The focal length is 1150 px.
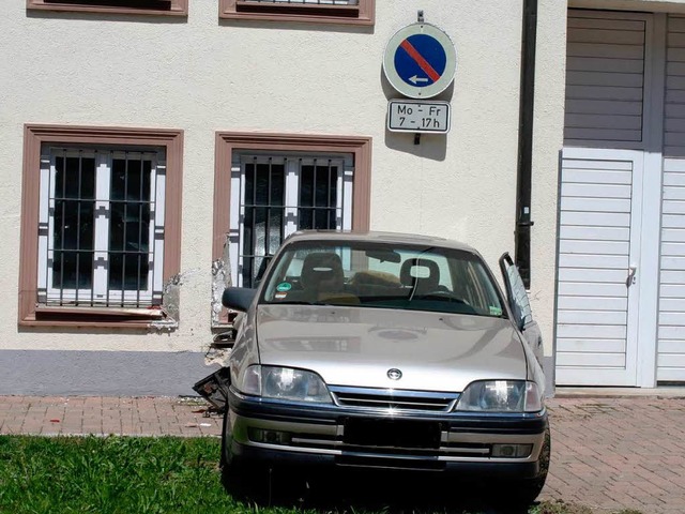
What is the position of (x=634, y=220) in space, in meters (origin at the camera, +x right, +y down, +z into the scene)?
(2.90, -0.37, 11.41)

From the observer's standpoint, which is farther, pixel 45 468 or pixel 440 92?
pixel 440 92

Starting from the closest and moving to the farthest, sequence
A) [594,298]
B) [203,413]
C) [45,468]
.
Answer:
[45,468], [203,413], [594,298]

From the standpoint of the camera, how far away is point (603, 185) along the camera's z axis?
11.3m

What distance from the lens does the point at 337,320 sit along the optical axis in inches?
264

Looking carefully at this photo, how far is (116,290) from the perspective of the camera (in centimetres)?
1049

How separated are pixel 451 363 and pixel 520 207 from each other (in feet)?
15.5

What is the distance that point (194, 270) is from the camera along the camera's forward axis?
10414 mm

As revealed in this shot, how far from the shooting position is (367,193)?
34.6 ft

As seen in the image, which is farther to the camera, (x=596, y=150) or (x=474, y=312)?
(x=596, y=150)

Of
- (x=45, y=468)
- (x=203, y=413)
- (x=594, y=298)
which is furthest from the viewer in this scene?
(x=594, y=298)

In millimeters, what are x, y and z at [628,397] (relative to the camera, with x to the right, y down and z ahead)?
(2792, 1372, 11188)

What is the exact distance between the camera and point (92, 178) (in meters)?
10.5

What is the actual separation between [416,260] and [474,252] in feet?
1.64

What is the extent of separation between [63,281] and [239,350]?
432 cm

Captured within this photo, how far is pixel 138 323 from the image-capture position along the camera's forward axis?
10.3 m

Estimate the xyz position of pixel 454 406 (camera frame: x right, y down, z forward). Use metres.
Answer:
(0.59, 0.78, 6.00)

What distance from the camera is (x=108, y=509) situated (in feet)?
19.9

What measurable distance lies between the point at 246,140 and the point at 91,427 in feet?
10.2

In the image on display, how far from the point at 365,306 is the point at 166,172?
12.7 ft

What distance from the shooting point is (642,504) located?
698 centimetres

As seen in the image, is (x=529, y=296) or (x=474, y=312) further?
(x=529, y=296)

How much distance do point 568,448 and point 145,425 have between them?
10.7ft
